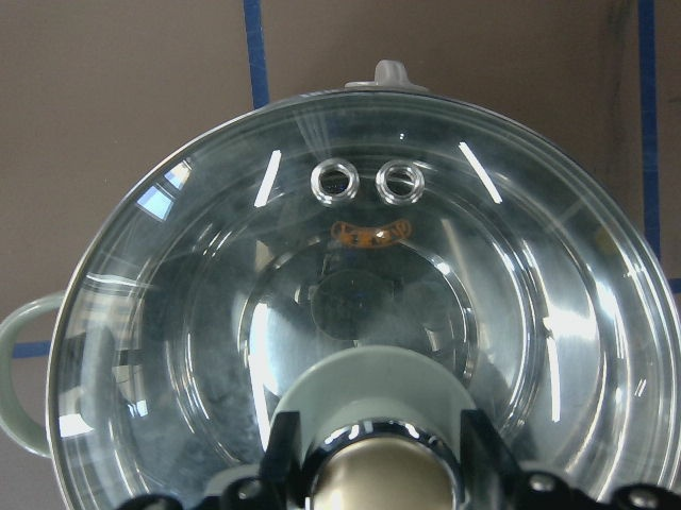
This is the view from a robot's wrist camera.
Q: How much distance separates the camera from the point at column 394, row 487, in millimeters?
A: 127 mm.
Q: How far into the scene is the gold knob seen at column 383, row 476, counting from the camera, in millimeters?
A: 128 mm.
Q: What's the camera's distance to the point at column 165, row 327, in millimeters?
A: 214 mm.
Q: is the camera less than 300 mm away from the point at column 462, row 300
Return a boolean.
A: True
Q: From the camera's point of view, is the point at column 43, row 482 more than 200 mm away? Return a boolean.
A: True
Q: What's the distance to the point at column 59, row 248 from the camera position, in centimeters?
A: 31.2 cm.
